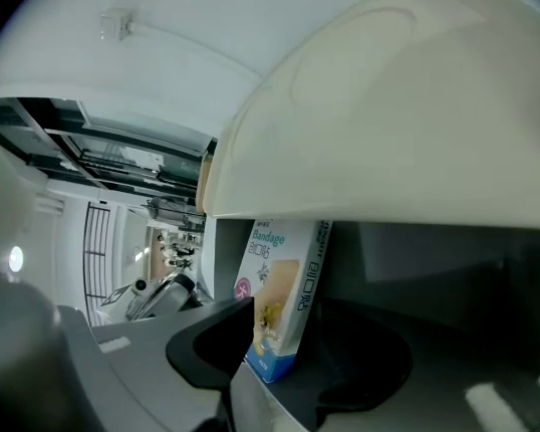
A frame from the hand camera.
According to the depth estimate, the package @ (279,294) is 9.1 cm from the camera.
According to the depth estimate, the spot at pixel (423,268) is 5.1 cm from the camera.
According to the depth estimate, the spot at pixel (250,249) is 13.8 cm from the camera.
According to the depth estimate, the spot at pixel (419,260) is 5.4 cm from the camera.
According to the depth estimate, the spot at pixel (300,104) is 6.9 cm from the camera.
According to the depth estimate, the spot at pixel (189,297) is 14.3 cm from the camera.
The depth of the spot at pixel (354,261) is 8.6 cm.
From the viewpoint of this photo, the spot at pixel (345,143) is 4.3 cm away.
